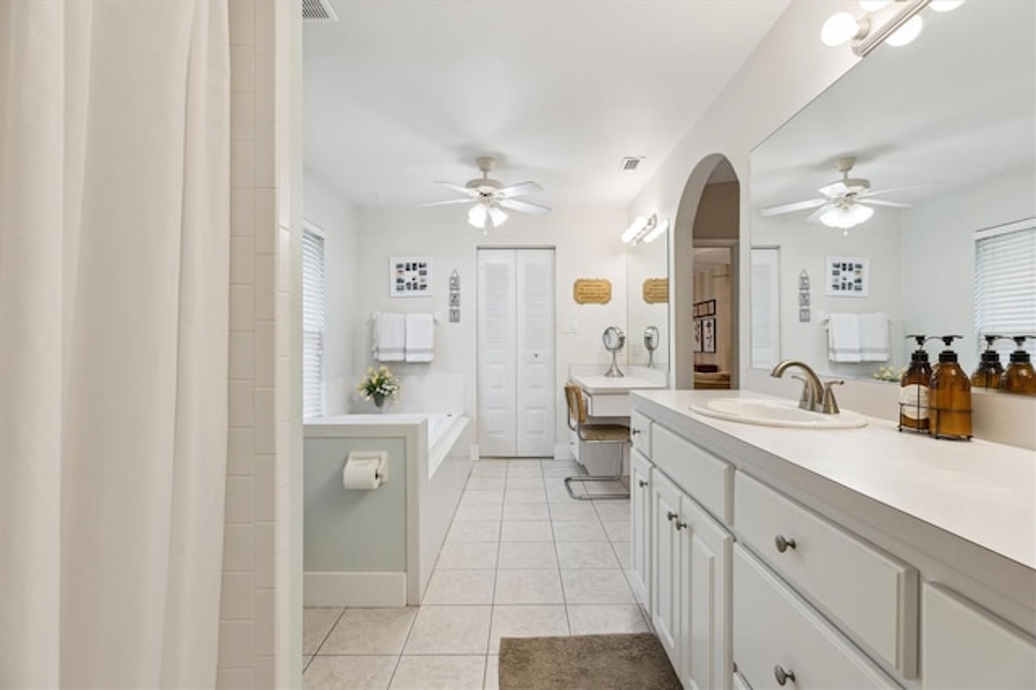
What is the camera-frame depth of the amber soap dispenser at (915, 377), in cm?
117.2
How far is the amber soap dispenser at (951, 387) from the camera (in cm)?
110.2
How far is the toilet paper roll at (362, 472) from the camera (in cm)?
192.0
